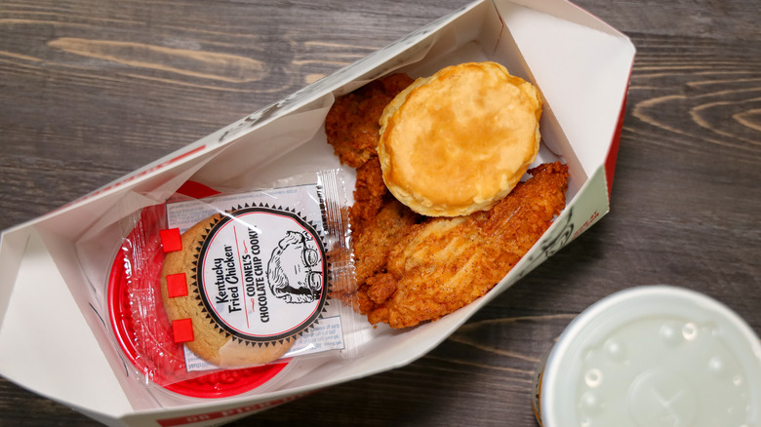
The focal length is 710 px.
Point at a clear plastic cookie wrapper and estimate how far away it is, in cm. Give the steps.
Position in the image: (235, 283)
Edge pixels: (112, 329), (348, 240)
Apparent size = sqrt((348 - 112)^2 + (329 - 240)^2) = 252 px
Real size ≈ 11.0 cm
Distance = focal length * real size / apparent size = 710 * 11.0 / 252 = 31.0 cm
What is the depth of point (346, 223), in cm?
32.5
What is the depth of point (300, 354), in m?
0.317
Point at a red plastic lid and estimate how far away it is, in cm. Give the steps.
Position in the image: (167, 354)
Edge pixels: (126, 239), (206, 397)
Apparent size = sqrt((206 - 126)^2 + (397 - 239)^2) = 177 px
Real size ≈ 7.7 cm
Distance = focal length * real size / apparent size = 710 * 7.7 / 177 = 30.9 cm
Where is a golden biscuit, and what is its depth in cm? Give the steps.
Position in the image: (460, 139)
Edge pixels: (389, 188), (534, 87)
Apparent size = sqrt((534 - 389)^2 + (188 - 87)^2) = 177 px
Real size ≈ 7.3 cm
Distance = focal length * real size / apparent size = 710 * 7.3 / 177 = 29.3 cm
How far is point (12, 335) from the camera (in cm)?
25.1
